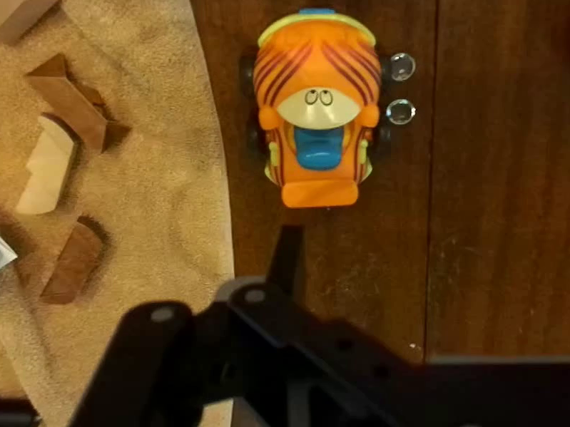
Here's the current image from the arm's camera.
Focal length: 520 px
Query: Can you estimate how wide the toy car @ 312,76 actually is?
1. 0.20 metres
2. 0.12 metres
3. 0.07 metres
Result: 3
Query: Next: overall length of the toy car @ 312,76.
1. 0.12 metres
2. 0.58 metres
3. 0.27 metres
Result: 1
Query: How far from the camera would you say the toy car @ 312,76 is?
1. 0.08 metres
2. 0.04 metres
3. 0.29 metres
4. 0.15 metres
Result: 3
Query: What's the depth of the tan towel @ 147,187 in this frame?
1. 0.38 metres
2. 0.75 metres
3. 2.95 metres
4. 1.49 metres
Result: 1
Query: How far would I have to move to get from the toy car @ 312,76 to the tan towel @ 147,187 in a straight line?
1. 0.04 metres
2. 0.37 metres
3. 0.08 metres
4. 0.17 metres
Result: 4
